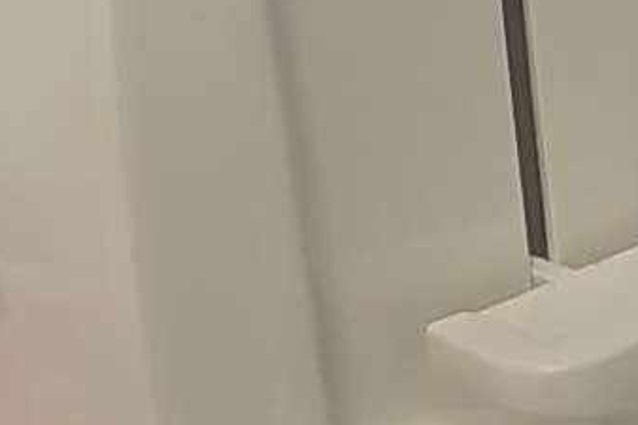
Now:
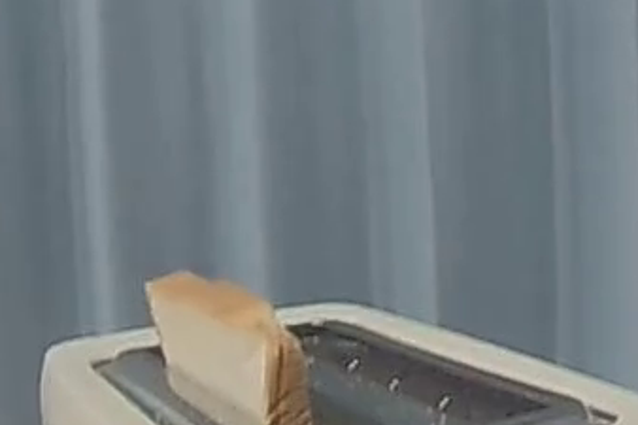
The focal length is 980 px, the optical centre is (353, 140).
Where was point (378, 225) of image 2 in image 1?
out of view
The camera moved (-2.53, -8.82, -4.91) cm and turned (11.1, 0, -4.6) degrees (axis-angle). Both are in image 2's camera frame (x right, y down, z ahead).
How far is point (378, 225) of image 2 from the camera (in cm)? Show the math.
Same point in image 1: out of view, so can't triangulate
Depth: about 103.2 cm
